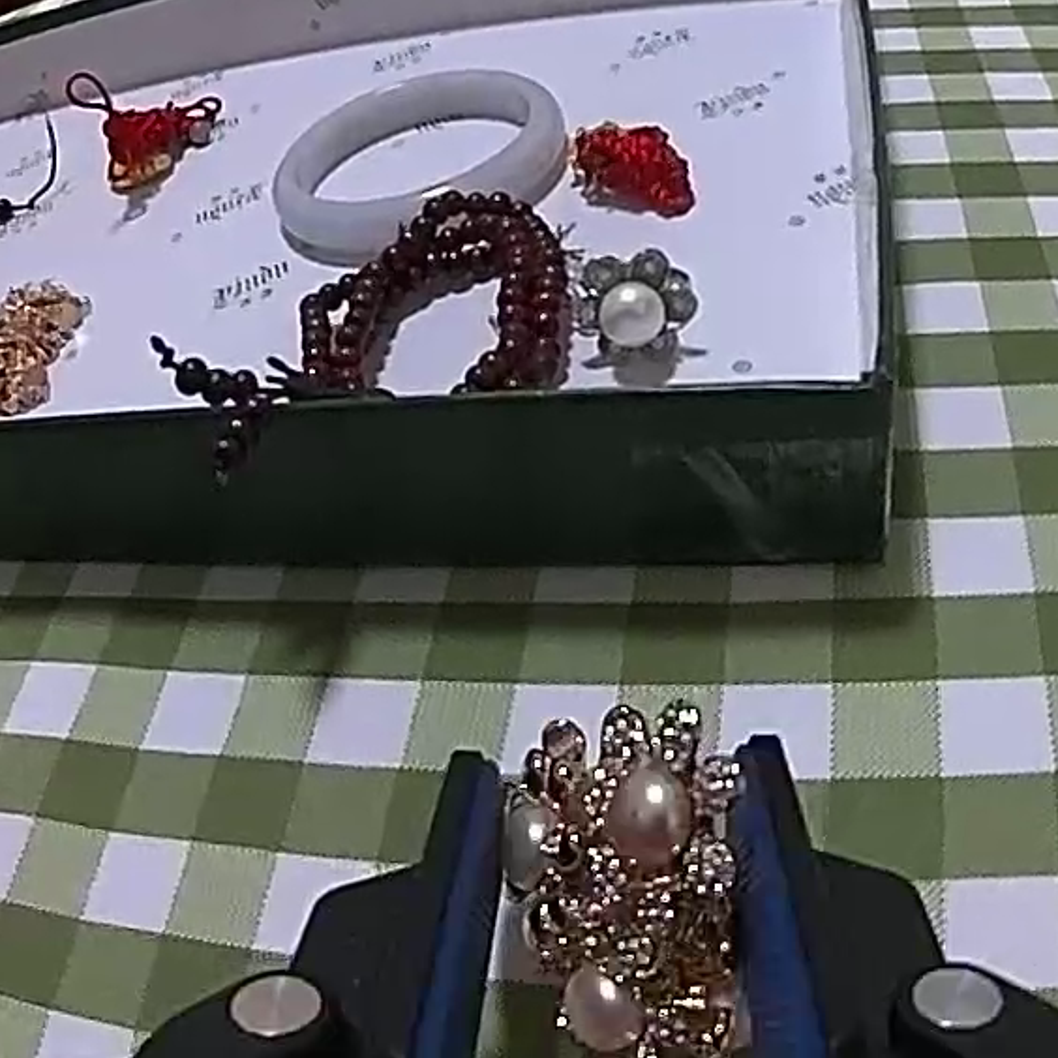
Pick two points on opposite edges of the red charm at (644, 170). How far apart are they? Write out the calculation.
Physical span ~ 2.4 cm
Endpoints: (572, 164), (686, 174)
Span in pixels = sqrt((686 - 572)**2 + (174 - 164)**2) = 114 px
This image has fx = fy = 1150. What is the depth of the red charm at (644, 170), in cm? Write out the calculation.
Depth = focal length * physical span / span in pixels = 1150 * 2.4 / 114 = 24.2 cm
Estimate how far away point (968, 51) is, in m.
0.261
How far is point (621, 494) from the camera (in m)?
0.154
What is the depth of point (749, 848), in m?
0.102
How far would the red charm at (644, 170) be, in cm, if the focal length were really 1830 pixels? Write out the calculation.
Depth = focal length * physical span / span in pixels = 1830 * 2.4 / 114 = 38.5 cm
